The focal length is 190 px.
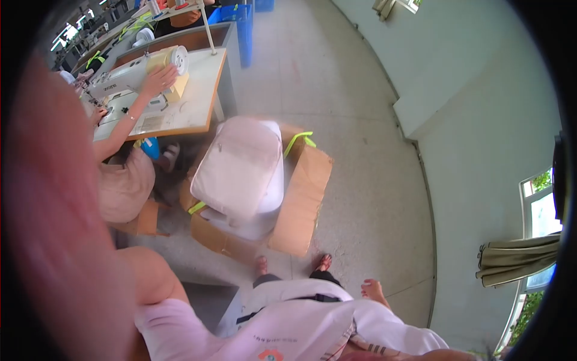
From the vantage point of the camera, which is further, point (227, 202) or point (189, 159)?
point (189, 159)

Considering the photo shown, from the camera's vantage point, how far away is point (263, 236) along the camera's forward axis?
90.5cm

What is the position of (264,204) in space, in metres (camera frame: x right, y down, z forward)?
(-0.074, 0.090, 0.655)

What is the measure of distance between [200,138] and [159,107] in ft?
2.028

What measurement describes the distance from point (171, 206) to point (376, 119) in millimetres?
1984

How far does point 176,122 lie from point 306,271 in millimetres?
1189

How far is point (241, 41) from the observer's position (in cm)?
168.1

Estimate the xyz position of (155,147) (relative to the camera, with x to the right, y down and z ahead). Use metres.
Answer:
(-0.691, -0.169, 0.796)

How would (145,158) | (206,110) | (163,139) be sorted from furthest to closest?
(163,139) > (145,158) > (206,110)

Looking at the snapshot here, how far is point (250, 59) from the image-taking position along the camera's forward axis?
173.7 centimetres

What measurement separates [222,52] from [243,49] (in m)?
1.325

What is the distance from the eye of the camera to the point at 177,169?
124.1cm

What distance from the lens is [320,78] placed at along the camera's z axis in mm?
1740

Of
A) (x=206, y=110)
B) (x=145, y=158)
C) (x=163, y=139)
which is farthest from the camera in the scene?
(x=163, y=139)

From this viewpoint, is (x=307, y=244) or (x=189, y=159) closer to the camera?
(x=307, y=244)

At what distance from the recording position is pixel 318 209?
3.025ft

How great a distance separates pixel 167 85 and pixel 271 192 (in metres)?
0.541

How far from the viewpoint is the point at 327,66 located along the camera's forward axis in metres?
1.760

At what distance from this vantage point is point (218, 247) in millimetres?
852

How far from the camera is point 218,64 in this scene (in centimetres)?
72.3

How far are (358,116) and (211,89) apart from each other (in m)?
1.406

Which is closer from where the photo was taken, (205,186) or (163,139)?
(205,186)

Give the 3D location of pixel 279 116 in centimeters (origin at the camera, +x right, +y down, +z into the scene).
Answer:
(-5.2, -54.3, 153.9)
